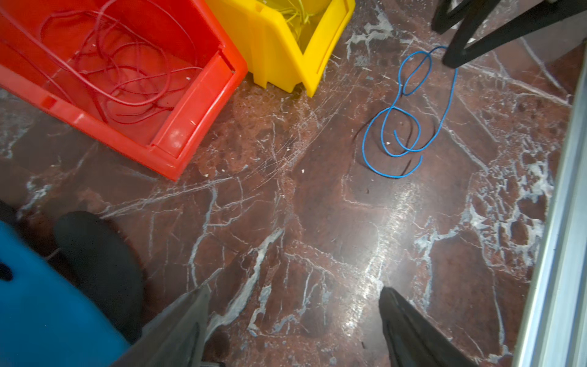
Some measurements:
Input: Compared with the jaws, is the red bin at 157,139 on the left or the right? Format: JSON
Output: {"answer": "left"}
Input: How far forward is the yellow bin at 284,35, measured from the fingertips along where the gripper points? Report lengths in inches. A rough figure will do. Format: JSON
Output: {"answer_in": 5}
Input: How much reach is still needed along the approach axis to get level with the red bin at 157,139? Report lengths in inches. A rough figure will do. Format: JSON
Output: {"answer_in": 3}
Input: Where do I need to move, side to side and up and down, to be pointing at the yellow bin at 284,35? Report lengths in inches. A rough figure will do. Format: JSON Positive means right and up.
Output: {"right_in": 0, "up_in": 4}
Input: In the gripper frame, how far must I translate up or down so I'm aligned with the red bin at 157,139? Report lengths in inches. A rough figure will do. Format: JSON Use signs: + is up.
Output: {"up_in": 2}
